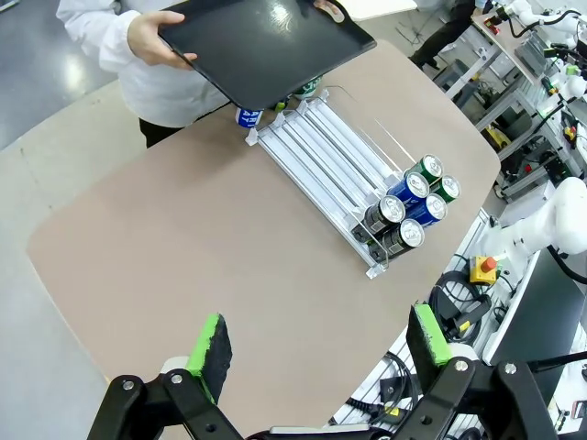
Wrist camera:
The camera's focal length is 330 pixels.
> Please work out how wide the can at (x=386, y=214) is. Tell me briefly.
The can at (x=386, y=214) is roughly 4.9 centimeters across.
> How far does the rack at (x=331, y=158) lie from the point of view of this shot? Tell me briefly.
The rack at (x=331, y=158) appears at a camera distance of 70.7 centimeters.
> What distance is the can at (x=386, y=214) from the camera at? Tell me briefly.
The can at (x=386, y=214) is at a depth of 54.9 centimeters.
